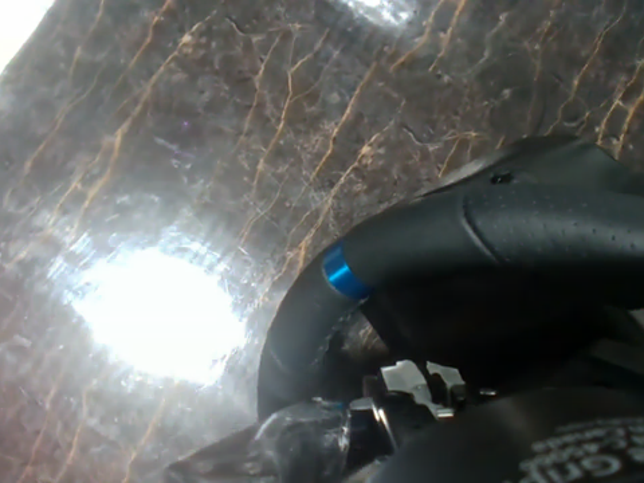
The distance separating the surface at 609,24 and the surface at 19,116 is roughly 424 mm.
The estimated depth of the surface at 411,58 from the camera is 437 mm.
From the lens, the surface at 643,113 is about 449 mm away.
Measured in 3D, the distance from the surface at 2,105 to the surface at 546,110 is 378 mm.
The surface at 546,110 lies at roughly 443 mm from the camera.
